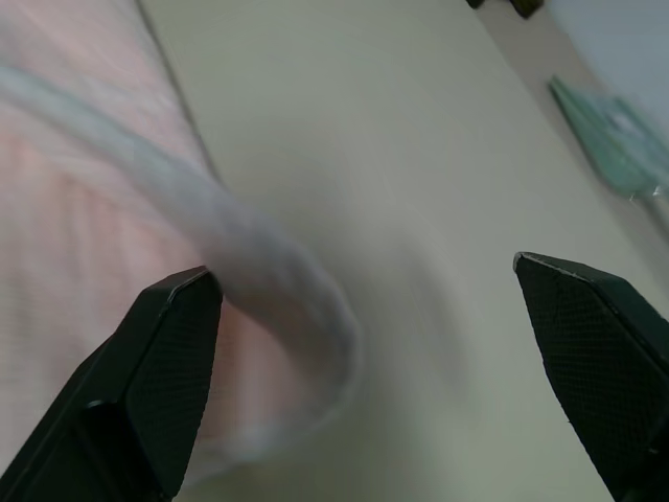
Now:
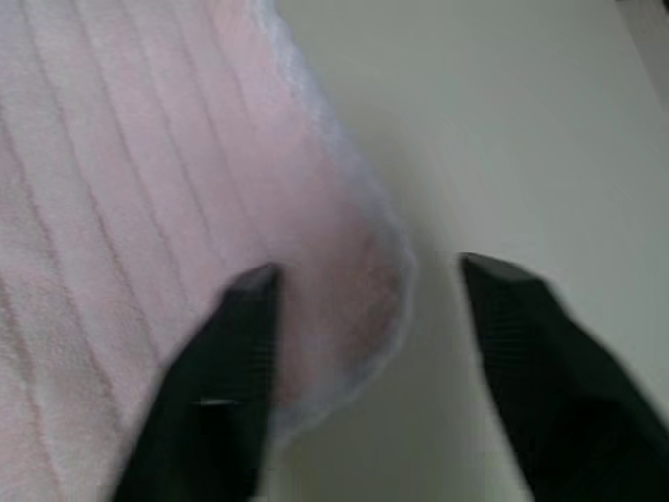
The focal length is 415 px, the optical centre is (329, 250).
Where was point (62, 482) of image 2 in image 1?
out of view
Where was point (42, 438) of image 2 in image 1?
out of view
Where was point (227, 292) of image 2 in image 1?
on the gripper
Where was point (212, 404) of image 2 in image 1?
on the gripper
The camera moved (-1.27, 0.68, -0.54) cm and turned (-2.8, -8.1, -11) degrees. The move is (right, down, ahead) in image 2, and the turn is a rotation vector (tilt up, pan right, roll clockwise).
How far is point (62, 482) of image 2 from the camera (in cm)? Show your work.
In image 1: out of view, so can't triangulate
Depth by eye ≈ 8.9 cm
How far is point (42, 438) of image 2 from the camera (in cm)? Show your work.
In image 1: out of view, so can't triangulate
Depth by eye ≈ 9.0 cm
